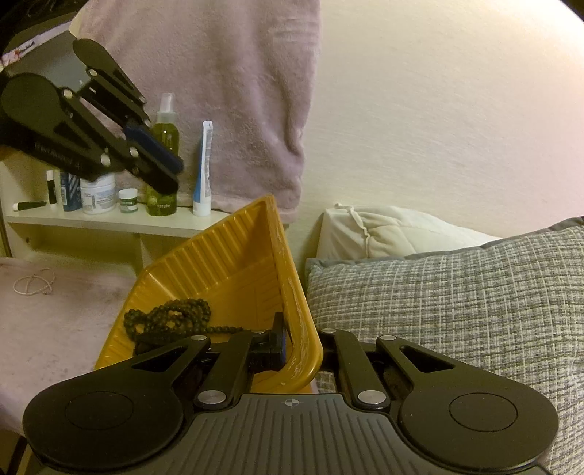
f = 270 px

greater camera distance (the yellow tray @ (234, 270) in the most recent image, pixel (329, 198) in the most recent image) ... pixel (329, 198) in the most recent image
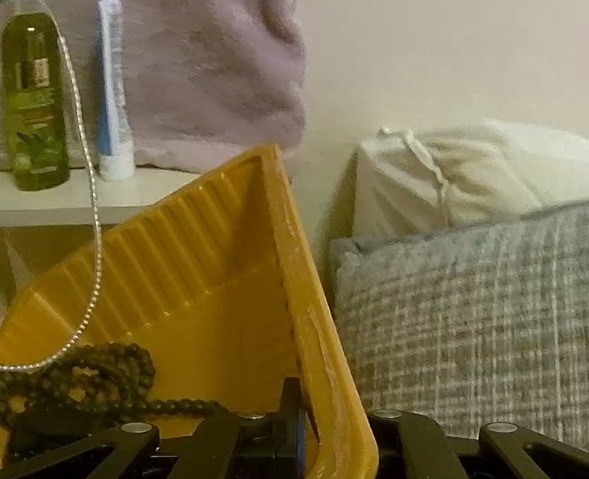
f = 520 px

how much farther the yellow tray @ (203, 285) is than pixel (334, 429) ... 0.216 meters
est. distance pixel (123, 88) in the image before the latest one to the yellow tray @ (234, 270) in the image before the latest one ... 0.241 meters
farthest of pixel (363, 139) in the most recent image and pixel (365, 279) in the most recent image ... pixel (363, 139) in the most recent image
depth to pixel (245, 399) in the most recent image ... 0.228 meters
